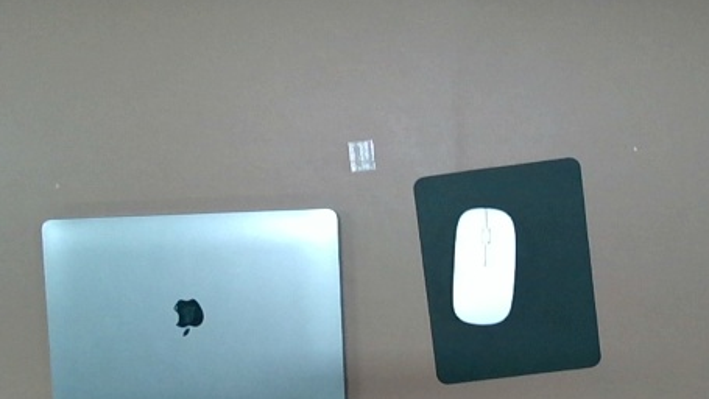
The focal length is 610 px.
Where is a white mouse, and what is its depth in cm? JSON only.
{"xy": [486, 231], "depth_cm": 59.4}
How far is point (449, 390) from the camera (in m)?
0.607
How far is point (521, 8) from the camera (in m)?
0.579
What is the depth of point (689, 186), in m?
0.580
